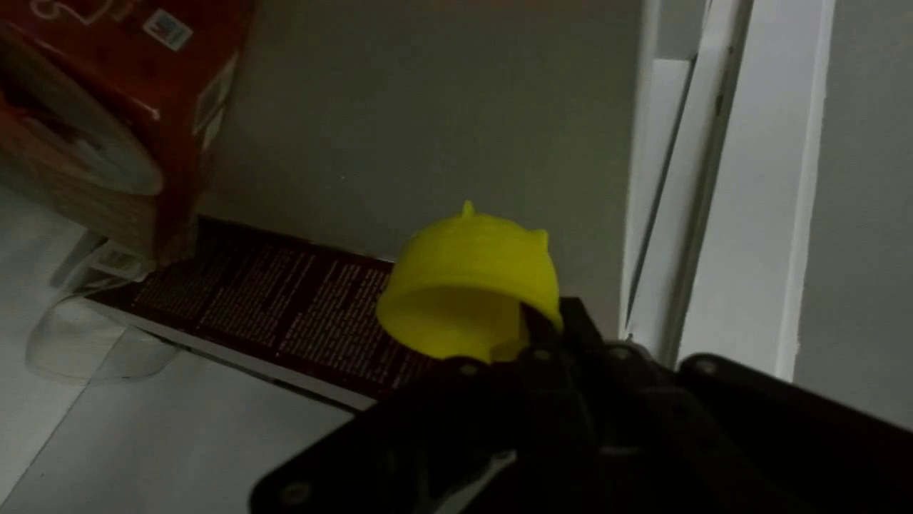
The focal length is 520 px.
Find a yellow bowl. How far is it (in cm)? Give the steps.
Pixel: (471, 245)
Endpoints: (398, 259), (563, 322)
Span in pixels = sqrt((563 - 398)**2 + (322 - 259)**2) = 177 px
Physical span ~ 5.2 cm
Depth = focal length * physical span / span in pixels = 520 * 5.2 / 177 = 15.3 cm
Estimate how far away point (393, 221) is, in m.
0.262
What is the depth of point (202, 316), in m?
0.319
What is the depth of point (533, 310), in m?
0.155
